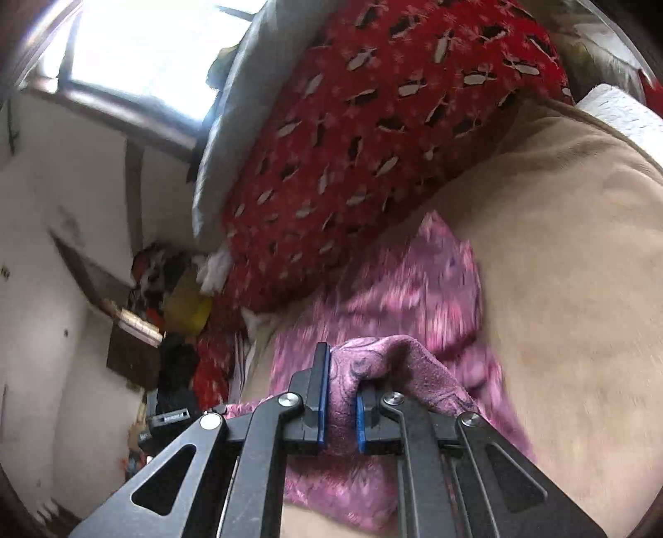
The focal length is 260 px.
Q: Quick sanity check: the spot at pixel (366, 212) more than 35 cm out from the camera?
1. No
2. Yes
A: 2
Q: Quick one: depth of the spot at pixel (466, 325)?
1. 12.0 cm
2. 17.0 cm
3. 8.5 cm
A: 2
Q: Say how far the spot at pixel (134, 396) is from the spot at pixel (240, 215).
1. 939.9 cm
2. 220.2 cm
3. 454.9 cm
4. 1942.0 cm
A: 3
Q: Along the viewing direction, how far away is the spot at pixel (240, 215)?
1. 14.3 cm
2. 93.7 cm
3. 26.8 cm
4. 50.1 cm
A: 4
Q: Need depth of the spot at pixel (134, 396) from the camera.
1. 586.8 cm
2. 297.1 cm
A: 2
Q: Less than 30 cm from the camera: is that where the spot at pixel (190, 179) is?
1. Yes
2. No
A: 2
